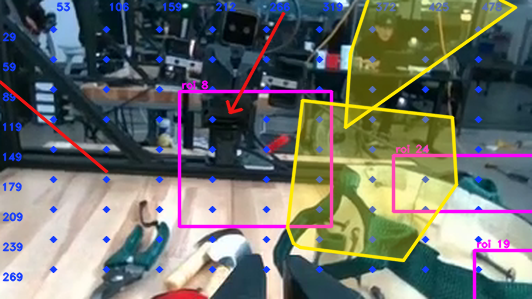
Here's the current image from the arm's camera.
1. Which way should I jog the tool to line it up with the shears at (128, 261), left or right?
left
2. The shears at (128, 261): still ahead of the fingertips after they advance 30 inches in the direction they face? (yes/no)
no
